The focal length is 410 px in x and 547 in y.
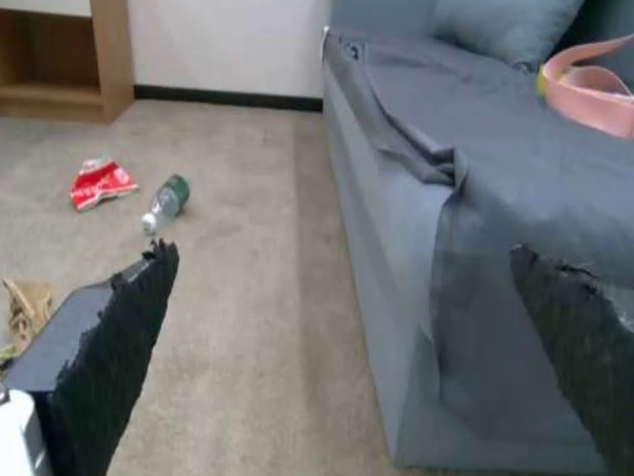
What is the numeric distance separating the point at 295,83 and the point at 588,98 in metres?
1.317

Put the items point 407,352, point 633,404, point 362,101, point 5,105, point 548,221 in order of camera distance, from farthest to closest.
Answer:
point 5,105, point 362,101, point 407,352, point 548,221, point 633,404

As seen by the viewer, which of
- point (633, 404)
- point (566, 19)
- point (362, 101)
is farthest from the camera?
point (566, 19)

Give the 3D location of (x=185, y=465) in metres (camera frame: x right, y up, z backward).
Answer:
(-0.171, -0.221, -0.516)

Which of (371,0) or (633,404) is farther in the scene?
(371,0)

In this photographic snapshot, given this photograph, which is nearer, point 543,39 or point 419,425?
point 419,425

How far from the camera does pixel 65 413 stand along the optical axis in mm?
66

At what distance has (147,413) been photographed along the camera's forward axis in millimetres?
571

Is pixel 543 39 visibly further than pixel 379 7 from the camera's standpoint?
No

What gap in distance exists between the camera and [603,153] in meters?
0.528

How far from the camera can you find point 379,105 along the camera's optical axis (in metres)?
0.638

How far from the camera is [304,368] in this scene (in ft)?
2.193

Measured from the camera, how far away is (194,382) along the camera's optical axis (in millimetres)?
621

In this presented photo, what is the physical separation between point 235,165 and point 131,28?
78.9 cm

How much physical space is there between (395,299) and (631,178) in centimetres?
27.6

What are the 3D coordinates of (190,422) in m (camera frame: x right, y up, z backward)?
(-0.179, -0.196, -0.568)

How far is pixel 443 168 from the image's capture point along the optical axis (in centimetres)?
41.7

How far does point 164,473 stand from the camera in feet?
1.659

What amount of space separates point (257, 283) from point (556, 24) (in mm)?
824

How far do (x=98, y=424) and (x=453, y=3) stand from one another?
1479 millimetres

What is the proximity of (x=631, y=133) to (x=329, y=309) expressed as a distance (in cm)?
52.8

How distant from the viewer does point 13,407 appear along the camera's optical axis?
0.200 feet

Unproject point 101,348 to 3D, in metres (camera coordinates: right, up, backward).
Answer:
(-0.042, -0.016, -0.078)
